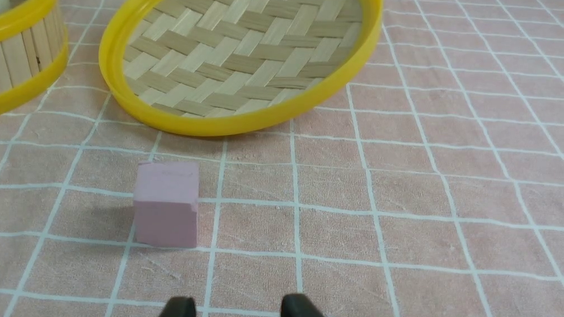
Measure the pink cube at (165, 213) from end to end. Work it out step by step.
Real size ~ 4.7 cm
Edge pixels: (164, 246), (167, 162)
Size in pixels = sqrt((167 - 164)**2 + (246 - 162)**2) = 84 px
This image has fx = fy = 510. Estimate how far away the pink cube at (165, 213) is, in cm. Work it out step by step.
Distance from the camera = focal length * real size / size in pixels = 510 * 4.7 / 84 = 28.5 cm
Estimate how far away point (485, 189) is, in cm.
33.1
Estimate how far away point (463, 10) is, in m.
0.546
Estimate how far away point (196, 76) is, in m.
0.405
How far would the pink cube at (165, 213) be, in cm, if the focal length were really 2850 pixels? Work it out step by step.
Distance from the camera = focal length * real size / size in pixels = 2850 * 4.7 / 84 = 159.5 cm
